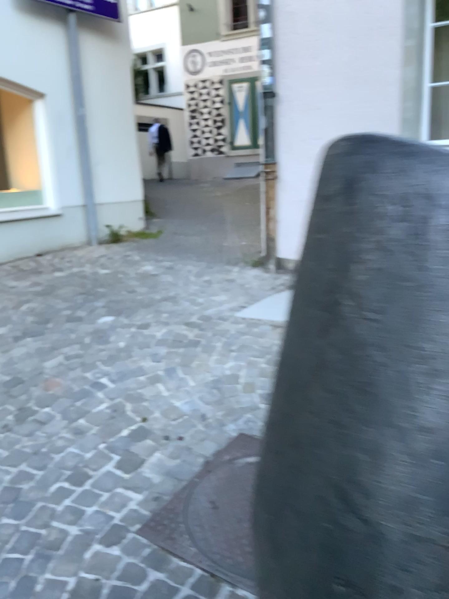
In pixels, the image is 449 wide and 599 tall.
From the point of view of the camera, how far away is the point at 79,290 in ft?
12.7

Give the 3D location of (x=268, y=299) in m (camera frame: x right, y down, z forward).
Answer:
(0.31, 0.05, 3.46)

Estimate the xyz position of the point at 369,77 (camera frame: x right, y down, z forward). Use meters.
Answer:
(1.07, -1.58, 3.69)

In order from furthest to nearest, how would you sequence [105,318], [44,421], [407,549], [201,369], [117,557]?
[105,318] → [201,369] → [44,421] → [117,557] → [407,549]

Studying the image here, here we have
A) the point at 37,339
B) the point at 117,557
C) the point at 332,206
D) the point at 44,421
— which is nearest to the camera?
the point at 332,206

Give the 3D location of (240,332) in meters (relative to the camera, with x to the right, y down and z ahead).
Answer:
(0.10, 0.24, 3.00)

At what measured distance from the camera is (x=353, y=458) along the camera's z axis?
62 cm

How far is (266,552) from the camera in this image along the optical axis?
2.42 feet

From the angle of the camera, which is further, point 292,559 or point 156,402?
point 156,402

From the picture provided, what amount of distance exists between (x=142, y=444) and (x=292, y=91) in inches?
122

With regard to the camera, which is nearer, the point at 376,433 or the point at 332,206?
the point at 376,433

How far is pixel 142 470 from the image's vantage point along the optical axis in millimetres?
1895

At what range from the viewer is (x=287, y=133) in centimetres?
416

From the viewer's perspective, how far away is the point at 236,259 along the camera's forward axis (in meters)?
4.67

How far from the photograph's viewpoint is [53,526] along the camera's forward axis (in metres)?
1.63

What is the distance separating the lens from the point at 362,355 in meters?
0.63

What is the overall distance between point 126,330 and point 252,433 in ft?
4.03

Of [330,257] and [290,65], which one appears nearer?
[330,257]

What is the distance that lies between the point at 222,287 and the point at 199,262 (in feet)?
2.92

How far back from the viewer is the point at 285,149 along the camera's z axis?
4195 mm

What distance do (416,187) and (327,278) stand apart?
16 centimetres

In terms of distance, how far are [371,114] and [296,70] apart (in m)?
0.71

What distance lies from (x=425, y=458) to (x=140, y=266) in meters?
4.13
